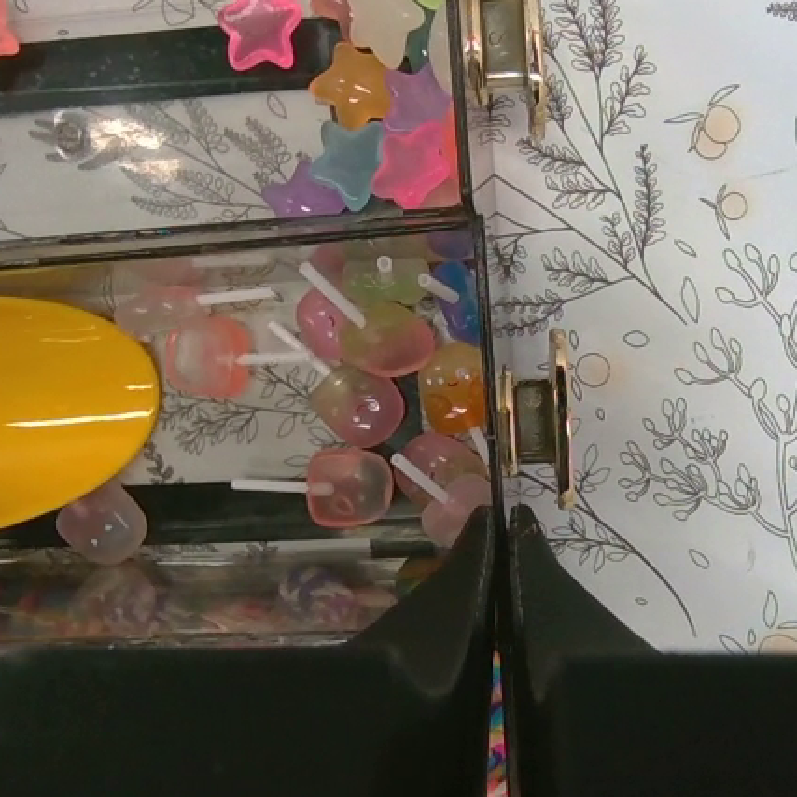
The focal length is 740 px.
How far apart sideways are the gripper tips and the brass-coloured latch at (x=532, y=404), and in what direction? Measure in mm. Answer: 6 mm to the right
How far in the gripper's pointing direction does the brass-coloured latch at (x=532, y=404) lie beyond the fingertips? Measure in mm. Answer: 23 mm
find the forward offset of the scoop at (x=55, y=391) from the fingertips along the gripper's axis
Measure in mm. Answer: 48 mm
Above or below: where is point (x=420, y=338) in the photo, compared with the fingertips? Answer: Above
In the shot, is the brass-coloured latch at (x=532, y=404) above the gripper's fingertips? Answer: Yes
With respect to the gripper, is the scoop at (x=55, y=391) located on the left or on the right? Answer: Left
